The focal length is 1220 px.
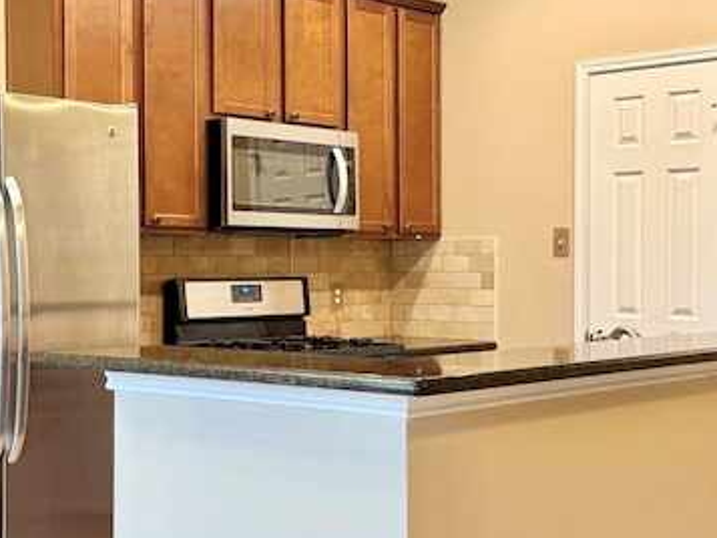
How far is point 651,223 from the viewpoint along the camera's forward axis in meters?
4.69

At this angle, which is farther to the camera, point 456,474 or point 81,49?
point 81,49

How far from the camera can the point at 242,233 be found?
14.9ft

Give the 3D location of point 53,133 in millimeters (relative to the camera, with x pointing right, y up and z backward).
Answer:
(-871, 387, -3462)

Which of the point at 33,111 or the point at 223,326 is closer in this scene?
the point at 33,111

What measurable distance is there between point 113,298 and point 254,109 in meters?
1.23

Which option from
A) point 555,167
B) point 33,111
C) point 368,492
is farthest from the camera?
point 555,167

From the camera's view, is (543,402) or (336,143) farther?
(336,143)

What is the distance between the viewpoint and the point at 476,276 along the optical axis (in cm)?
528

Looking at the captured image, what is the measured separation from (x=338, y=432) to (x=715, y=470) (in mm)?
1021

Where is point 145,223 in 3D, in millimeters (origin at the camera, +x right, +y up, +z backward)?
(-732, 155, -4171)

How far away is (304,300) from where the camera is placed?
5.06m

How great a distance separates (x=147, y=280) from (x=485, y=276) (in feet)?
4.95

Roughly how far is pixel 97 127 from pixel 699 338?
1825 millimetres

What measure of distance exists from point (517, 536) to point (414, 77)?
11.0 ft

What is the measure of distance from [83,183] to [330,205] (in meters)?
1.41

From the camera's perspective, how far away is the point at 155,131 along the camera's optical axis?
4.20 meters

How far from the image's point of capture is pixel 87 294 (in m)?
3.51

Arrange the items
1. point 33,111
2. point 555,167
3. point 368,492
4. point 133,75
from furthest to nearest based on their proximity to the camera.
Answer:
point 555,167, point 133,75, point 33,111, point 368,492

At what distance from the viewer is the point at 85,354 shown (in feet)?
7.94

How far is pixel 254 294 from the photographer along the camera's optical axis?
4.86 meters

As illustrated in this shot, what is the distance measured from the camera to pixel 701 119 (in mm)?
4547

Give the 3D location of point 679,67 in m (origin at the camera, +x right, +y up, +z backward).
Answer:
(1.22, 0.77, -4.62)
